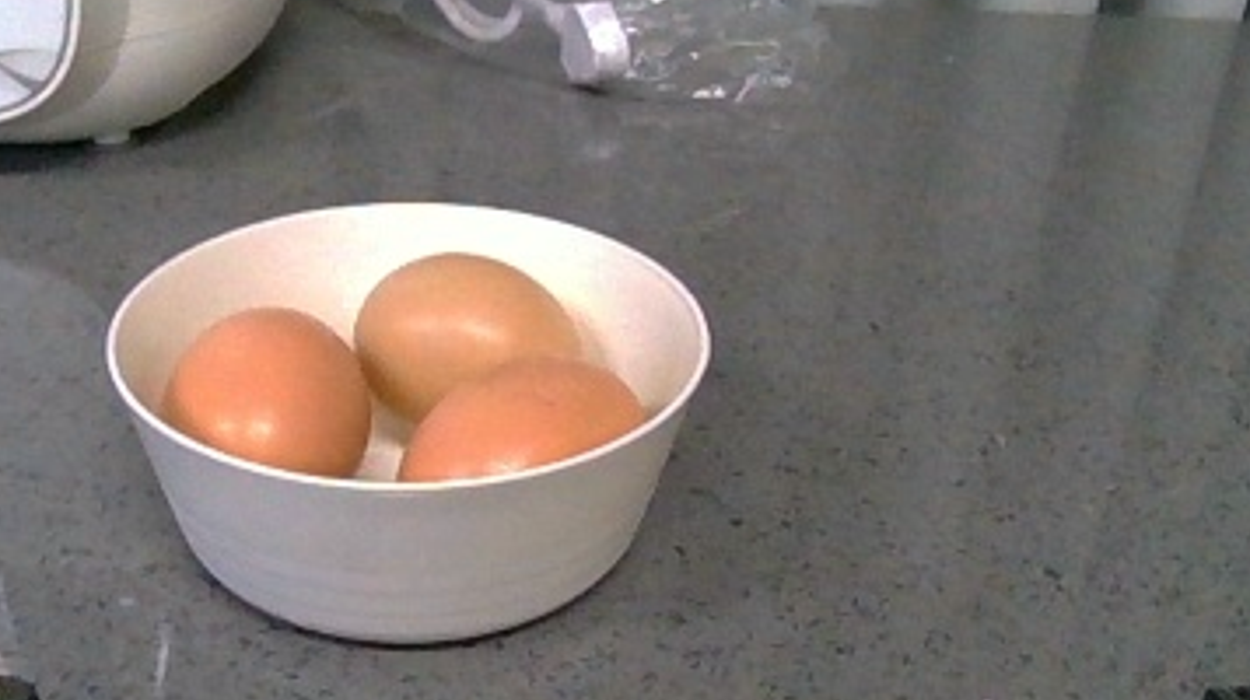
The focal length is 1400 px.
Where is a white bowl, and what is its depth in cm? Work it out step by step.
Location: (372, 558)
Opposite edges: (134, 423), (677, 423)
Size in pixels = 677 − 134 = 543 px
Real size ≈ 9.6 cm
Depth = focal length × real size ÷ size in pixels = 1400 × 9.6 ÷ 543 = 24.8 cm
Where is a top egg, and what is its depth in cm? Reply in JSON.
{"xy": [449, 320], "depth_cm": 29.3}
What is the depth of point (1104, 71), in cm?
59.0
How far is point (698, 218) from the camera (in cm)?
44.7
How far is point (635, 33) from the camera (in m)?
0.54
